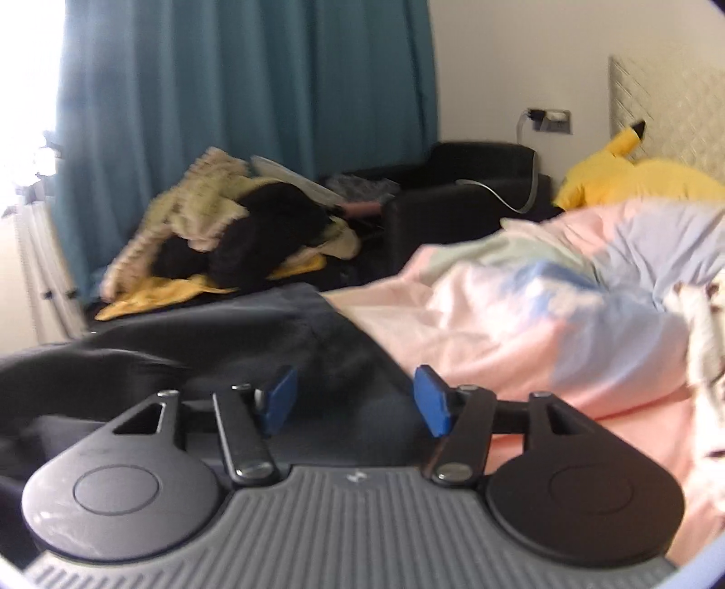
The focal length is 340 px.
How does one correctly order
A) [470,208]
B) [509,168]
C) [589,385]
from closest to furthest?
[589,385] → [470,208] → [509,168]

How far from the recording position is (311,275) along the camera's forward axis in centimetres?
88.6

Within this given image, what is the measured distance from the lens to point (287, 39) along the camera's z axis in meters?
1.021

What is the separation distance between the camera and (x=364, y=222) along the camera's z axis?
1.050m

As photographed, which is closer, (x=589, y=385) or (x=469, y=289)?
(x=589, y=385)

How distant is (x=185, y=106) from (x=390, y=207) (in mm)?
879

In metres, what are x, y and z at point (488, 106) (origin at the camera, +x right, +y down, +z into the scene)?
(0.542, -0.764, 1.143)

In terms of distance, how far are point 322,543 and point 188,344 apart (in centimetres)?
22.5

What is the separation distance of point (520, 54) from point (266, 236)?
111.2 centimetres

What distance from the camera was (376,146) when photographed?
4.474 feet

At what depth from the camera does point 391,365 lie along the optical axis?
0.721 feet

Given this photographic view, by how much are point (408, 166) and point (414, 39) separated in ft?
2.083

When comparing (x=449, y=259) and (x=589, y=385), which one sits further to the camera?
(x=449, y=259)

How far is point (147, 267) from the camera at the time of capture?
880mm

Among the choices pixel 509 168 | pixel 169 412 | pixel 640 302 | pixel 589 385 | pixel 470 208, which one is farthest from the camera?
pixel 509 168

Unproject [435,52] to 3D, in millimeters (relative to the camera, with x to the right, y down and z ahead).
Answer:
(376, -1135, 1257)

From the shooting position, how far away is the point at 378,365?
22.1 centimetres

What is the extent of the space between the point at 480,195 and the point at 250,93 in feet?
2.972

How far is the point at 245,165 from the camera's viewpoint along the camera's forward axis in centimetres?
103.3

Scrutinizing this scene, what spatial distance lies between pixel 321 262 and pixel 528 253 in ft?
2.108

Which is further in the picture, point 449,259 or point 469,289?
point 449,259

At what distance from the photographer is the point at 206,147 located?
1087 mm

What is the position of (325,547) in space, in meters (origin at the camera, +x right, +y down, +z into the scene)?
(-0.004, 0.037, 0.039)
